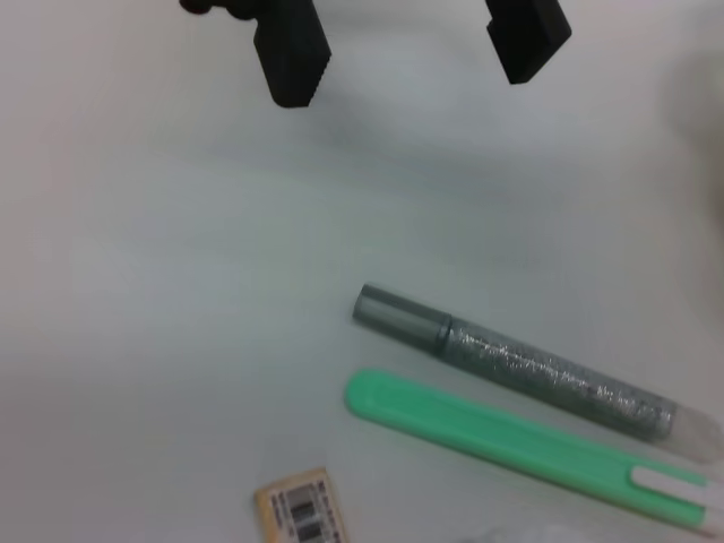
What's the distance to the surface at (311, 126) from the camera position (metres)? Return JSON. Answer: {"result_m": 0.29}
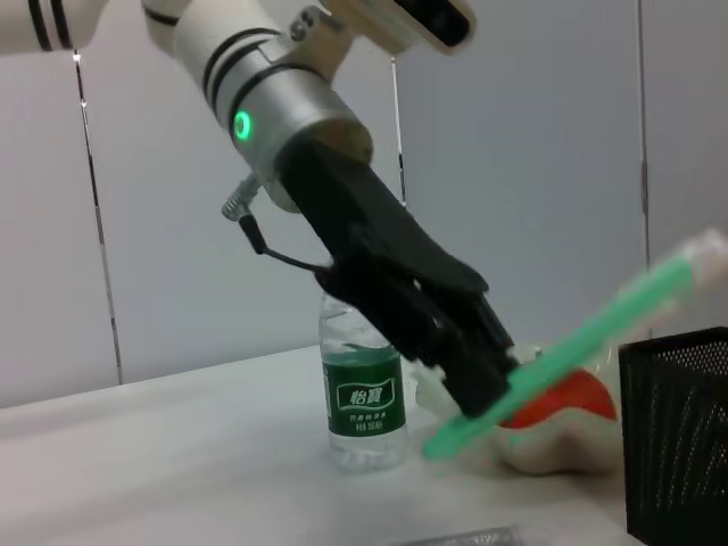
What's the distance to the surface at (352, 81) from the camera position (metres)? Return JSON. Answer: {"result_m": 0.95}
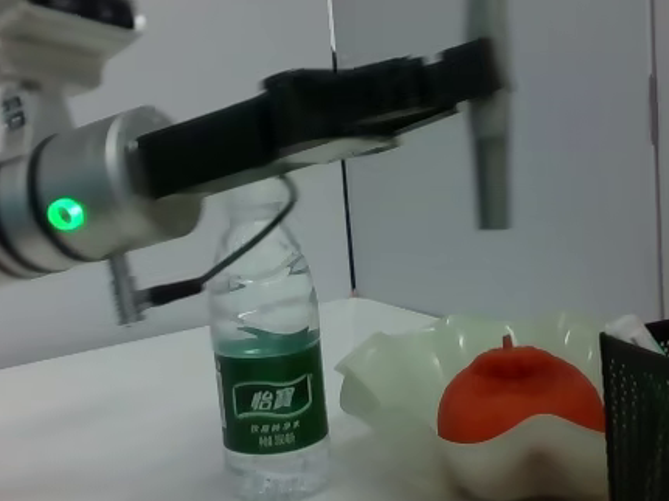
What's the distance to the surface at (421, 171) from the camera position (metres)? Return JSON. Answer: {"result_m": 0.89}
